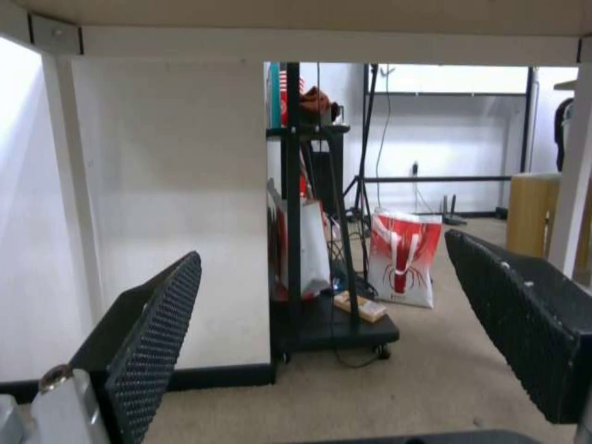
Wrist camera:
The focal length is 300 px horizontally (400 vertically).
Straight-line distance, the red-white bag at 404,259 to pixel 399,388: 0.516 metres.
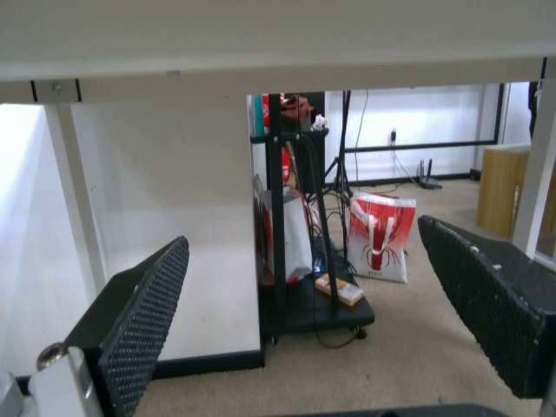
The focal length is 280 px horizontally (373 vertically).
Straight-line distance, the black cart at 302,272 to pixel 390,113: 2.288 metres.
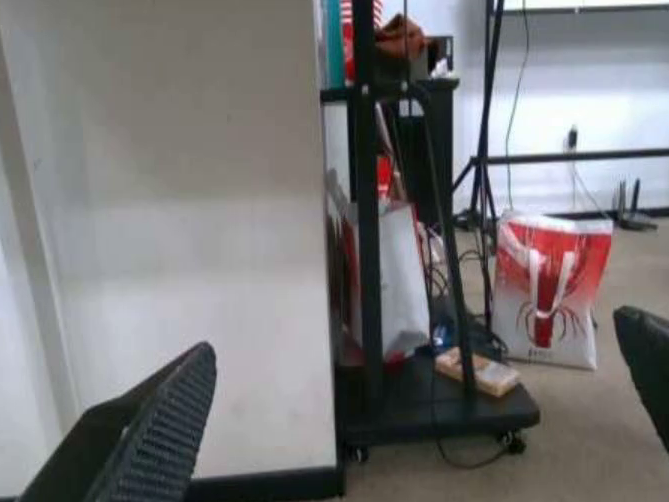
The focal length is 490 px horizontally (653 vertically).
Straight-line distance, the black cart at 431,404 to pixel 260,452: 0.360 metres.
